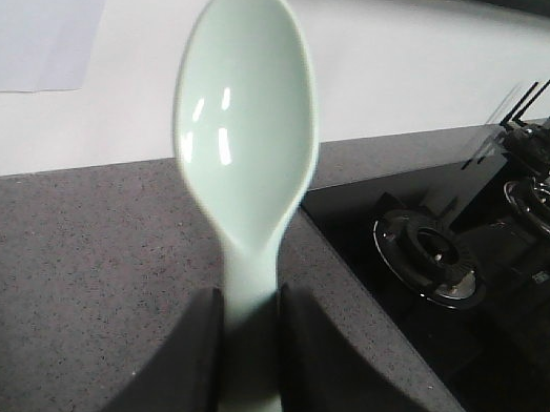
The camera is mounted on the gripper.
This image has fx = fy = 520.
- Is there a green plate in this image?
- No.
